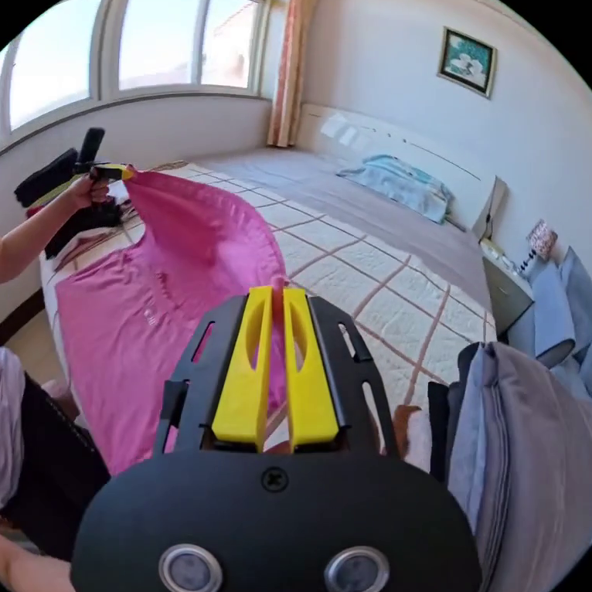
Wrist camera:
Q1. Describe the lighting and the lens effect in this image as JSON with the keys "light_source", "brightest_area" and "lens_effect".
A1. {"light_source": "daylight from the windows", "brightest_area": "the windows, which look washed out", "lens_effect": "wide fisheye view with dark rounded corners"}

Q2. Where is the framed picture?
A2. The framed picture is hanging on the wall above the head of the bed.

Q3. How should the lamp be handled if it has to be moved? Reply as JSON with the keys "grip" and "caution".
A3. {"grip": "hold it by the base or stem and keep it upright", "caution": "avoid squeezing the shade, and check for a power cord before lifting"}

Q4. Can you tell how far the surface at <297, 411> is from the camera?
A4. Somewhere near 0.06 m.

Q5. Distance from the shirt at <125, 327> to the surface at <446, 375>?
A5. Roughly 0.65 m in a straight line.

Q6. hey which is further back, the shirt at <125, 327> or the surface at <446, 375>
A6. The surface at <446, 375> is further away.

